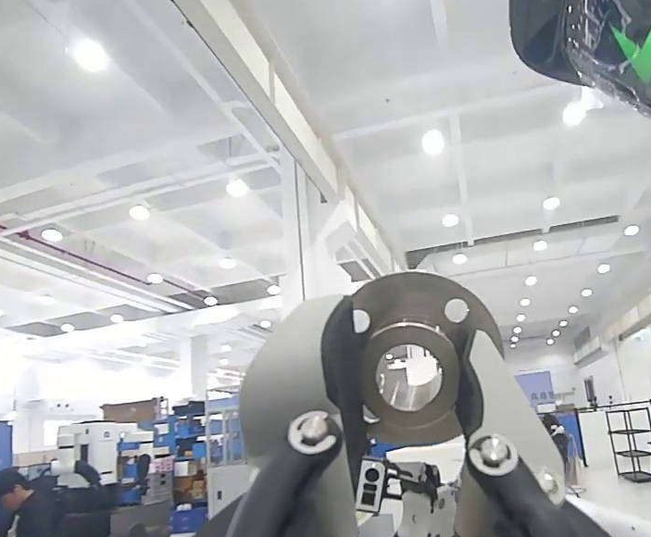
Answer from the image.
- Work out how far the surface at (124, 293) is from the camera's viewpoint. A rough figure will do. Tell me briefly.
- It's roughly 7.4 m from the lens.
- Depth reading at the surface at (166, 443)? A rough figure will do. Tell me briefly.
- Estimated at 6.0 m.
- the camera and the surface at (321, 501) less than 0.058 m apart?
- nope
